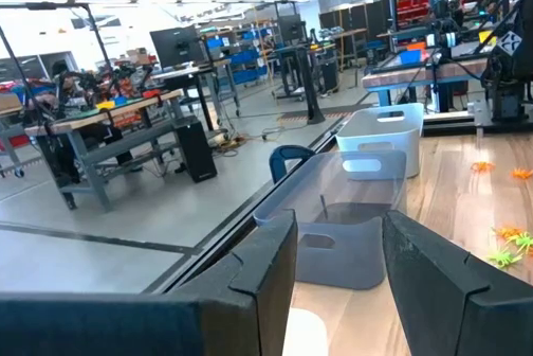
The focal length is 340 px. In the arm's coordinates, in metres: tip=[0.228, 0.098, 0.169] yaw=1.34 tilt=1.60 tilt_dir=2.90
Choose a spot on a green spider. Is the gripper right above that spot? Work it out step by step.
Green spider: at (525, 241)
Spot straight below the gripper: below the image
Error right in the image ≈ 0.184 m
Error up in the image ≈ 0.225 m
Image right, in the arm's axes = (cos(yaw), sin(yaw)) = (cos(1.34), sin(1.34)) = (0.229, 0.973)
Image up, in the arm's axes = (-sin(yaw), cos(yaw)) = (-0.973, 0.229)
Move = error right * image right + error up * image up = 0.184 * (0.229, 0.973) + 0.225 * (-0.973, 0.229) = (-0.177, 0.231) m
New position = tip + move = (0.228, 0.098) + (-0.177, 0.231) = (0.051, 0.329) m
Length of the move = sqrt((-0.177)^2 + 0.231^2) = 0.291 m
Lined up (within 0.02 m)? 0.291 >= 0.02, so no
